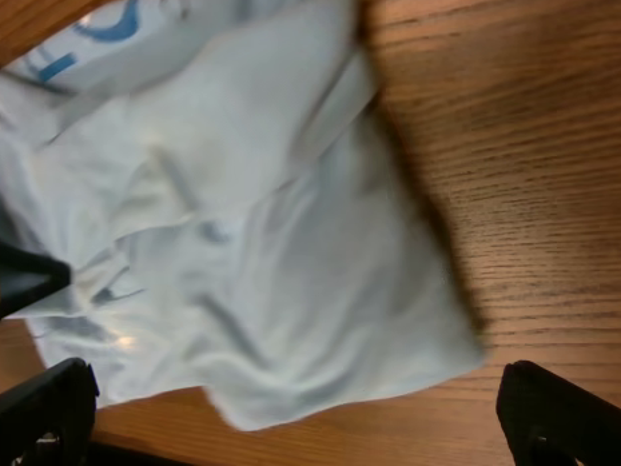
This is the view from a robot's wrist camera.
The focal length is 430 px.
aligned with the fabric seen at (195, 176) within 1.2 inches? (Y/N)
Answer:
N
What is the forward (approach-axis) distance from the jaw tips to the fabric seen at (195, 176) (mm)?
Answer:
About 148 millimeters.
